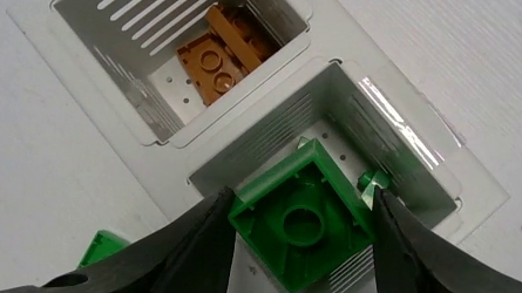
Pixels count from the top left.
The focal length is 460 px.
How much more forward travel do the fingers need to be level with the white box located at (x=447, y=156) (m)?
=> 0.029 m
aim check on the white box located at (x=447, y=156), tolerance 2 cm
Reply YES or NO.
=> NO
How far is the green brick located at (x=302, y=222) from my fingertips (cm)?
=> 1.3 cm
